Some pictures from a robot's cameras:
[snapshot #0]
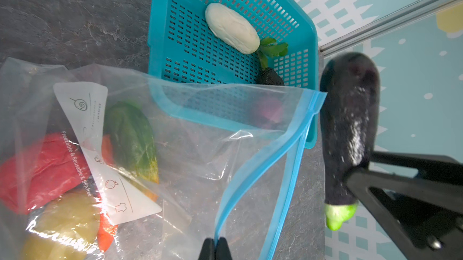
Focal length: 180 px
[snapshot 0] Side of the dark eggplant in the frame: right.
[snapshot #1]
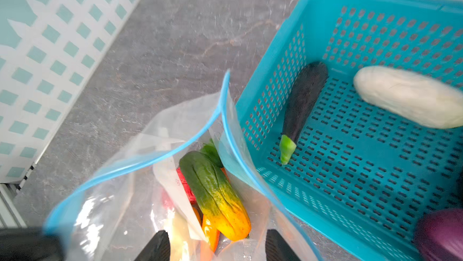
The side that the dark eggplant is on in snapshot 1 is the right.
